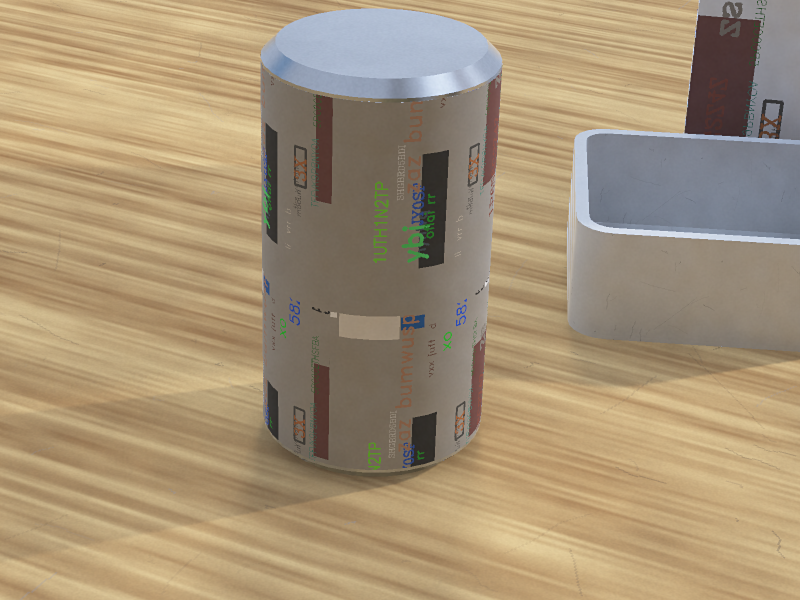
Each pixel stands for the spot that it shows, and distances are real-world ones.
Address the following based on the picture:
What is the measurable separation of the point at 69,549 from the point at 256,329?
0.436 feet

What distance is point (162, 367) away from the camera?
0.549 metres

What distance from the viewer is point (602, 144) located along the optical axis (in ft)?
2.086

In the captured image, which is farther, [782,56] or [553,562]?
[782,56]

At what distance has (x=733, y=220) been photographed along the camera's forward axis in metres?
0.646

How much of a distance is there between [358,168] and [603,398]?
13.6cm

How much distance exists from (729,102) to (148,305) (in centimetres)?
23.1

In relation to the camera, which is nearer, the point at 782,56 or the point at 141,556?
the point at 141,556

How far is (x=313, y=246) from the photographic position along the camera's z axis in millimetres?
463

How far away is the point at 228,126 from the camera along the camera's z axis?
0.734m

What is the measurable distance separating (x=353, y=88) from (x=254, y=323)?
0.510ft

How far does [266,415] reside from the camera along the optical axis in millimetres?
508

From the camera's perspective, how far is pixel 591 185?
643 millimetres

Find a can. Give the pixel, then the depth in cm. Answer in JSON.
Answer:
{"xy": [376, 236], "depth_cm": 45.6}

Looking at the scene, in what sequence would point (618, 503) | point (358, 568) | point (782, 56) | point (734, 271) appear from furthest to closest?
1. point (782, 56)
2. point (734, 271)
3. point (618, 503)
4. point (358, 568)

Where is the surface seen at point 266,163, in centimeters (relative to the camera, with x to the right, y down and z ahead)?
(-3.7, -3.7, 46.9)

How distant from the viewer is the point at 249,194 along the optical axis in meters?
0.671

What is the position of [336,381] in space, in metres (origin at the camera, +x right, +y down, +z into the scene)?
(-0.018, 0.023, 0.479)
